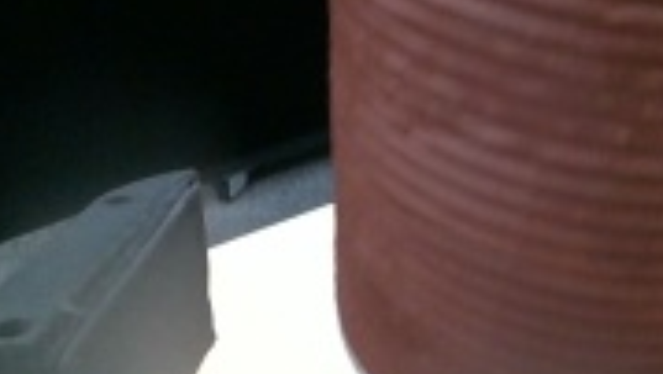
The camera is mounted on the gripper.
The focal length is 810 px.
The camera is separated from point x=12, y=72 by 841 millimeters.
Comparing point x=150, y=1 and point x=224, y=257, the smaller distance from the camera belongs to point x=224, y=257.
Looking through the camera, point x=116, y=90 is about 877 millimeters away.
